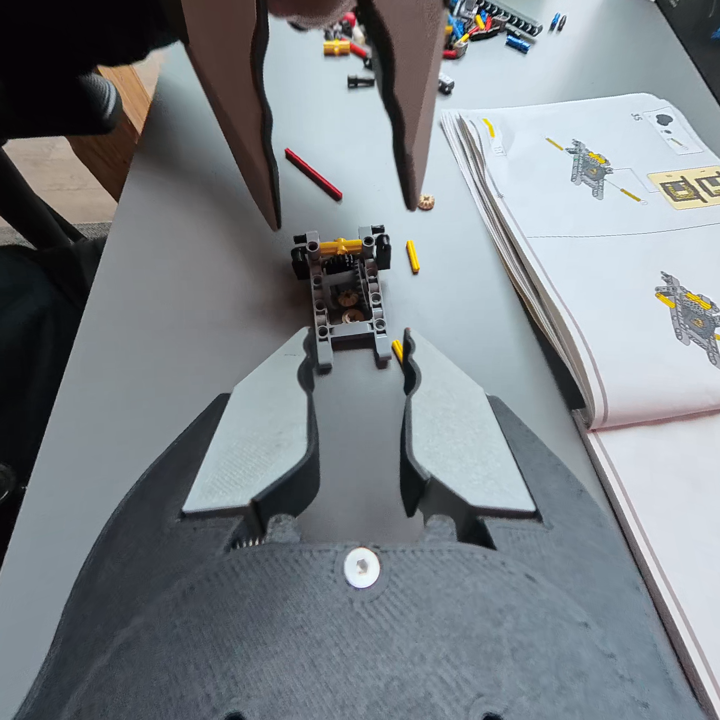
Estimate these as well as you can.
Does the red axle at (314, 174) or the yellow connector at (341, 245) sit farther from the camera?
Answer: It's the red axle.
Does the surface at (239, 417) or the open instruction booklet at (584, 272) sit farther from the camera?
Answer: It's the open instruction booklet at (584, 272).
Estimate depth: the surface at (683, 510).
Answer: About 14.3 centimetres.
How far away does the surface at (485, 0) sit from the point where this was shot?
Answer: The camera is 30.3 centimetres from the surface at (485, 0).
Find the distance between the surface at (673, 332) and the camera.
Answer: 16.9 centimetres.
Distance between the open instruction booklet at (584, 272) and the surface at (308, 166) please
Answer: That's roughly 19.9 centimetres.
